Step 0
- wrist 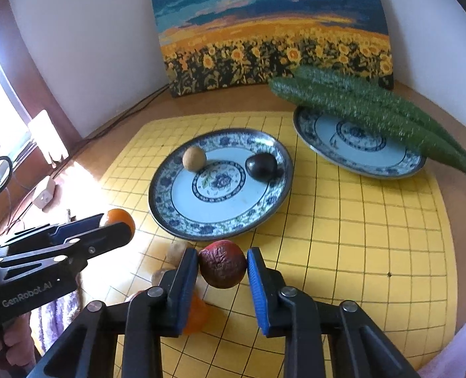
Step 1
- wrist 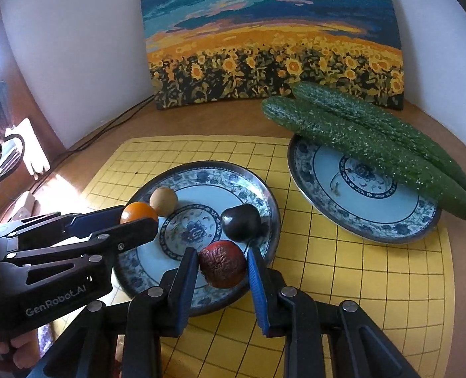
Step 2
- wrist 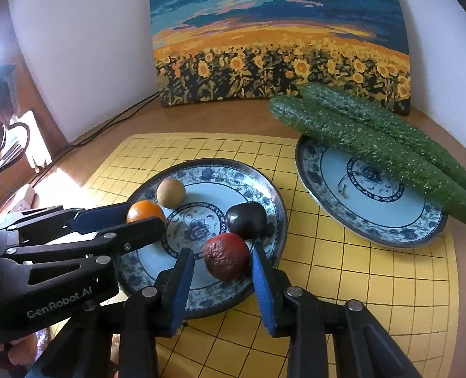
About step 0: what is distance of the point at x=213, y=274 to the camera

108 millimetres.

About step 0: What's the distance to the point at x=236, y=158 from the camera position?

225 millimetres.

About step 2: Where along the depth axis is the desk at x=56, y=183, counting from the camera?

281 millimetres.

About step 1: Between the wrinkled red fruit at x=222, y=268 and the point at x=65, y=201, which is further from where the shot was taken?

The point at x=65, y=201.

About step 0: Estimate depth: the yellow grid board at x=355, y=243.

139 millimetres.

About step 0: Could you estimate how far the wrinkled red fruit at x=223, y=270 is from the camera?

107 millimetres.

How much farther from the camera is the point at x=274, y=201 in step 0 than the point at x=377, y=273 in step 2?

55 millimetres.

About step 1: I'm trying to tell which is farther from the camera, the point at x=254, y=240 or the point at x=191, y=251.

The point at x=254, y=240.

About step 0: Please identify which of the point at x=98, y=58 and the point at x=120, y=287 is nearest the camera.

The point at x=120, y=287.

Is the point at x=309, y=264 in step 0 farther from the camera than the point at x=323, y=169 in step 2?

No.

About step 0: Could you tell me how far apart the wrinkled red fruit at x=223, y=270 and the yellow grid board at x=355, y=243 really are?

109 millimetres.

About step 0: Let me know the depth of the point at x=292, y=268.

140 millimetres.

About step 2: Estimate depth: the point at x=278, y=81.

307 millimetres.

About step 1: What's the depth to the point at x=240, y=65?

308 millimetres.

